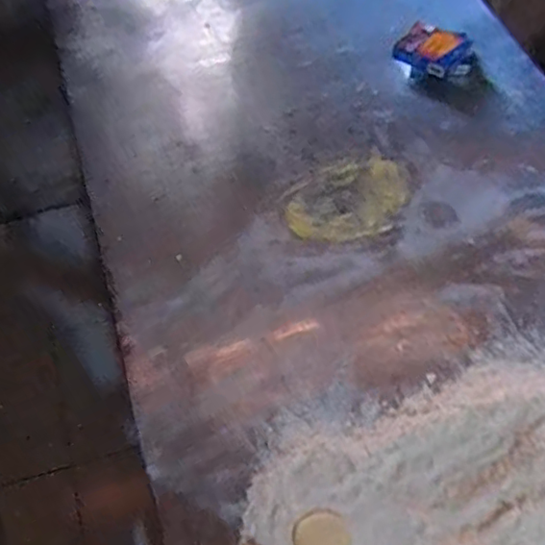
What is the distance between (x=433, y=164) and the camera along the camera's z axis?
0.774 metres

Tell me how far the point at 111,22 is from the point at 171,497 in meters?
0.771

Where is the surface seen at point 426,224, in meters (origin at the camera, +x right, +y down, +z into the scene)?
(0.180, -0.054, 0.715)

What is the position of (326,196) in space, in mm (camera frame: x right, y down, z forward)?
(64, -90, 735)

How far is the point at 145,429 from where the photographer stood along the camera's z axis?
1.870ft

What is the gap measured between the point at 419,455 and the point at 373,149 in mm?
398

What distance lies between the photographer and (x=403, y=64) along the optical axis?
0.853 m

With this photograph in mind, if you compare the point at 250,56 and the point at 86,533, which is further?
the point at 250,56

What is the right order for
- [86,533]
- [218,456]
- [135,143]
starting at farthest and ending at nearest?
[135,143] > [218,456] > [86,533]

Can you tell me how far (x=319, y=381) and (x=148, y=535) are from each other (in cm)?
22.5

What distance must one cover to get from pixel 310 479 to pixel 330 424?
6.1 cm

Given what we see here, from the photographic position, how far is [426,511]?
518 mm

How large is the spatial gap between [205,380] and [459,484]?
267mm

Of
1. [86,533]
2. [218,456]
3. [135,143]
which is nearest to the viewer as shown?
[86,533]

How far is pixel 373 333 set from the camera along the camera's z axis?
24.81 inches

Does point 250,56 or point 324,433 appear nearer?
point 324,433

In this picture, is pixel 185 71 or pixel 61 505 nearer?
pixel 61 505

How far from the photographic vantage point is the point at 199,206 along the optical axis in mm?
726

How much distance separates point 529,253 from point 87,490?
1.776 ft

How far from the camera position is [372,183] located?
74.6 centimetres

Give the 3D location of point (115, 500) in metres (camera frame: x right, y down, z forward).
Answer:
(-0.145, 0.211, 0.522)

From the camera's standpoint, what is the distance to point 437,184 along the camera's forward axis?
0.757 meters

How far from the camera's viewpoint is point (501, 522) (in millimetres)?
506
